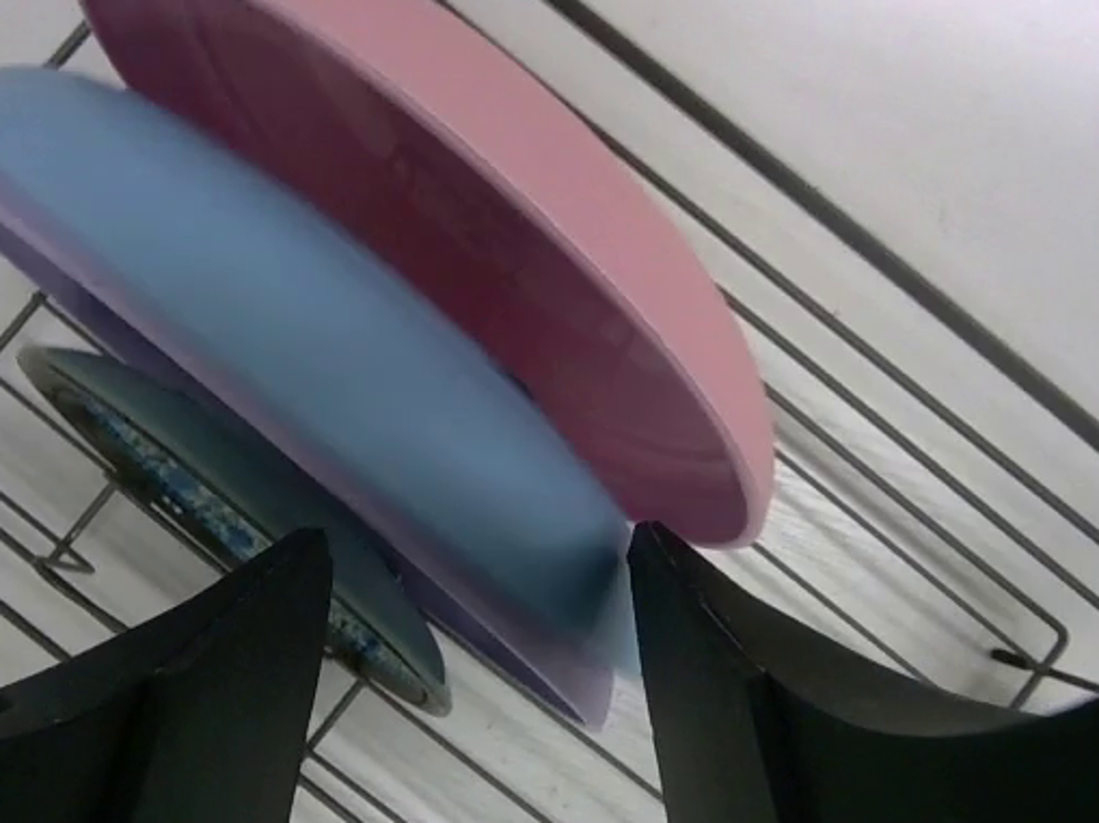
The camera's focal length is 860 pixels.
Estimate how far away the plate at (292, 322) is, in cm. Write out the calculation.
Real size ≈ 2.8 cm
Edge pixels: (247, 420), (378, 262)
Apparent size = sqrt((378 - 247)^2 + (420 - 262)^2) = 205 px
Depth = focal length * real size / apparent size = 860 * 2.8 / 205 = 11.7 cm
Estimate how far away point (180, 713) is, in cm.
8.2
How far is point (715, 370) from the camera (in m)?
0.14
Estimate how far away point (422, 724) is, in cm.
31.1
